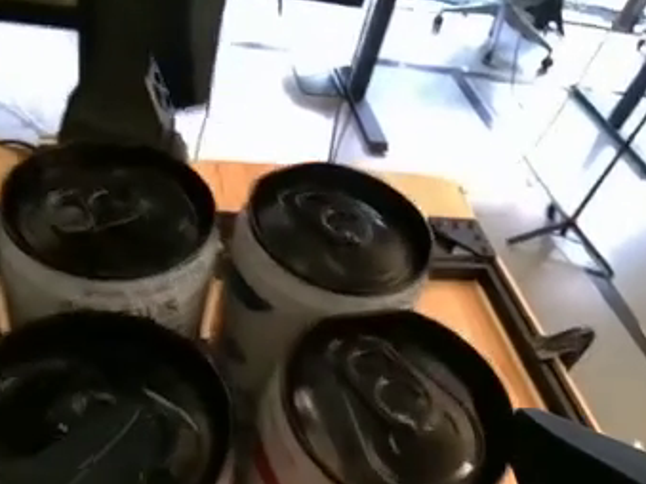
- the black-topped white can at pixel (401, 429) in-plane gripper correction (millimeters): right by 14 / down by 13
- gripper advance to level with the black-topped white can at pixel (401, 429) (millimeters): 22
